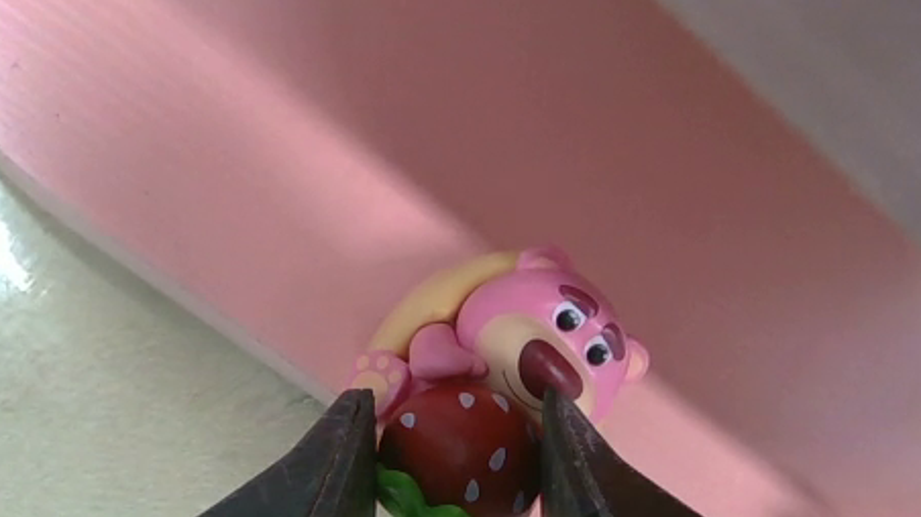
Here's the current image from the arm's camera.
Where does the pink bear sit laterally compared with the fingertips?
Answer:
right 1.4cm
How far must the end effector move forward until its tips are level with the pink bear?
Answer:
about 1.2cm
